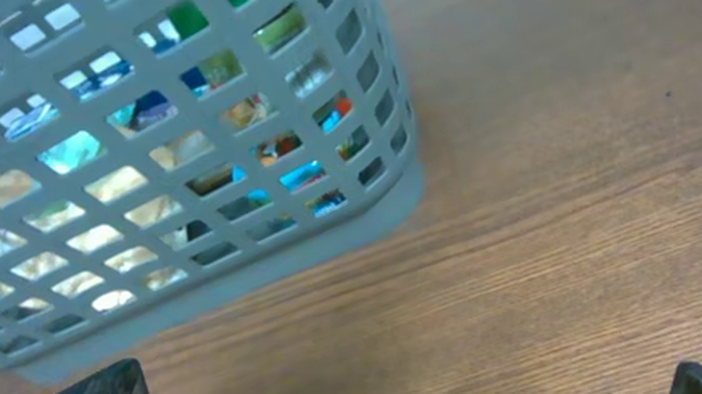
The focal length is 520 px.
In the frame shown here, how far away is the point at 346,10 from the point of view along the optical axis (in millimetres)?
226

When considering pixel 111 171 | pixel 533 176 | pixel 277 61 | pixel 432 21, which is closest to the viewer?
pixel 277 61

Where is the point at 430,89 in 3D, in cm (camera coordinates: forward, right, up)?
(39.1, 6.1, 8.1)

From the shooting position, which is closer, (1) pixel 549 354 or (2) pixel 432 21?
(1) pixel 549 354

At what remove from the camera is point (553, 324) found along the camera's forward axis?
226mm

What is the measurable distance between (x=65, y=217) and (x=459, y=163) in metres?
0.214

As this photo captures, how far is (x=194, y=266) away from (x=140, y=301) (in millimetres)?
48

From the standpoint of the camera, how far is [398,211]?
0.307 metres

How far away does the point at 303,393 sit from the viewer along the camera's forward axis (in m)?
0.272

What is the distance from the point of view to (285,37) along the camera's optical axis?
217 millimetres

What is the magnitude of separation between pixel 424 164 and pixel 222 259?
5.37 inches

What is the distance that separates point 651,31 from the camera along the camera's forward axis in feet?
1.030

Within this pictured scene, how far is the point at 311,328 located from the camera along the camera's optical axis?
0.298 metres

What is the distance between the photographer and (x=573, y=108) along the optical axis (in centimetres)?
30.4

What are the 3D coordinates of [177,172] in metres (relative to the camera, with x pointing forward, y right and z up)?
(0.246, -0.077, 0.011)

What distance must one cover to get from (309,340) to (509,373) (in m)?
0.115

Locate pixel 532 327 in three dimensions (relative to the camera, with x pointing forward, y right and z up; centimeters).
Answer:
(23.1, 8.3, -6.0)

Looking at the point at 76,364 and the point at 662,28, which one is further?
the point at 76,364

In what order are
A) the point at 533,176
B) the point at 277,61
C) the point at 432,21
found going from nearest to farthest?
the point at 277,61
the point at 533,176
the point at 432,21

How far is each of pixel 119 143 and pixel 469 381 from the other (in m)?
0.183

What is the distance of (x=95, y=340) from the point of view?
35.7cm

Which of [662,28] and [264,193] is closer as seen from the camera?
[264,193]

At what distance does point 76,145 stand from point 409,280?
0.562 ft
